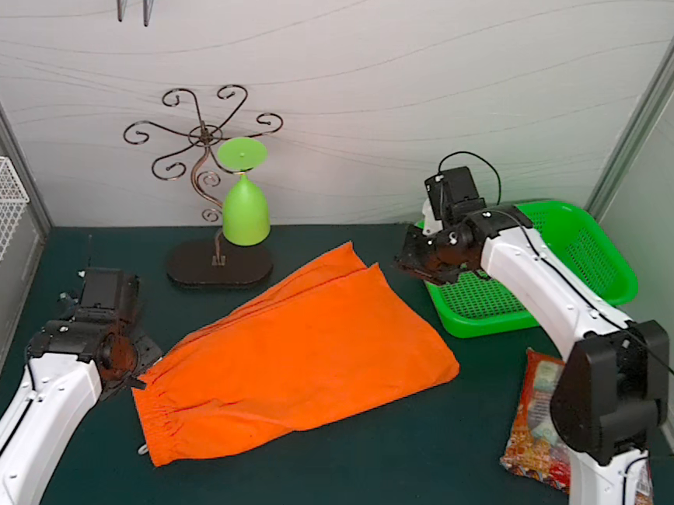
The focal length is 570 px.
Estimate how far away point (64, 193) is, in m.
1.185
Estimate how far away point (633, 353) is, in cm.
57.2
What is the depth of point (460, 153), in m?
0.769
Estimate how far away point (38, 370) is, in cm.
54.3
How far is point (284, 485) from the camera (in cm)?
91.0
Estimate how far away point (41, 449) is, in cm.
48.0
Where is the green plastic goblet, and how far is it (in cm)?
(246, 221), 94.0 cm
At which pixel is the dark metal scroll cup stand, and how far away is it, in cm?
(219, 262), 115.0 cm
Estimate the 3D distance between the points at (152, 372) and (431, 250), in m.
0.484
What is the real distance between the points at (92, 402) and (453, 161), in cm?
54.1
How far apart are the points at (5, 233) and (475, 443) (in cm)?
77.7
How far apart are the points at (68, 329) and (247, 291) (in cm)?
54.7
